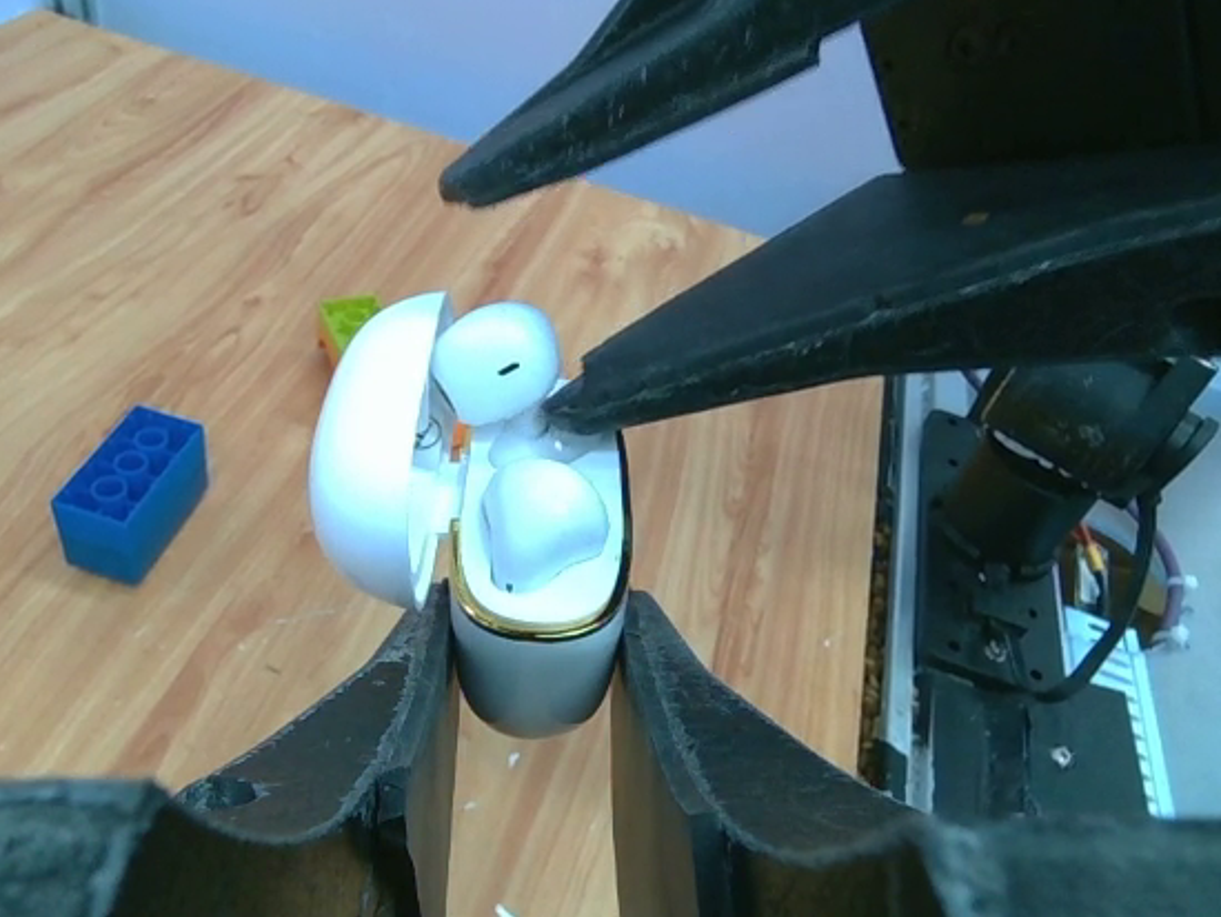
Compared to 67 mm, is the blue brick near column 129, row 496 wider? -> no
How long does the blue brick near column 129, row 496 measure from end to end? -> 74 mm
What depth does the camera see the white charging case at? -> 107 mm
